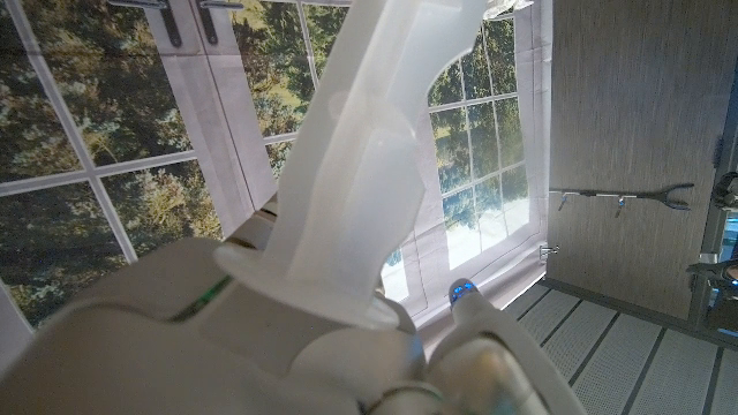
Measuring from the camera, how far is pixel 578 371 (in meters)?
1.390

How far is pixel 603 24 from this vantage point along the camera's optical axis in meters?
1.384

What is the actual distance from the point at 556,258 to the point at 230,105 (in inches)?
92.02

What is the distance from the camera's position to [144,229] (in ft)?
1.192

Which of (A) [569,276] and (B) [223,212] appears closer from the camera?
(B) [223,212]

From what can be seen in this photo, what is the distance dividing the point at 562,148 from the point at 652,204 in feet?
1.803

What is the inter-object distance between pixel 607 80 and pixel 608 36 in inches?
7.99

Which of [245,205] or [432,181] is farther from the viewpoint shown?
[432,181]

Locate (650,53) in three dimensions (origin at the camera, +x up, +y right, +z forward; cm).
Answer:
(75.0, 137.9, 128.6)

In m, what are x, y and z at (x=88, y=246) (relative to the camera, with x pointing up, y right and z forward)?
(-0.035, -0.371, 0.336)

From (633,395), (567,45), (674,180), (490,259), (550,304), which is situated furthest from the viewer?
(550,304)

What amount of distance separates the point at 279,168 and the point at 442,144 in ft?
1.289

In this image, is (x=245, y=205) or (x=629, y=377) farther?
(x=629, y=377)

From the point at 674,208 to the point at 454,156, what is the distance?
1591 millimetres

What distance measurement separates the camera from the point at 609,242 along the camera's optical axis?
5.535ft

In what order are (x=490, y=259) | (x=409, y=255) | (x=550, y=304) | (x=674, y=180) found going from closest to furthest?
(x=409, y=255) → (x=490, y=259) → (x=674, y=180) → (x=550, y=304)

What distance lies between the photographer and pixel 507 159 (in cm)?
78.9

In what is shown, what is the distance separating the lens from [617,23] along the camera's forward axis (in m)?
1.344

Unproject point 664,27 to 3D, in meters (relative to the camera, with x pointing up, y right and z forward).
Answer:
(0.831, 1.379, 1.226)

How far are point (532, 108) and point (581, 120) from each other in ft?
3.716

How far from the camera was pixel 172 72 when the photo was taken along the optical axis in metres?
0.355

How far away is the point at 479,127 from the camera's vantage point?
0.702m

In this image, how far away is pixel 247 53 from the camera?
39.9cm
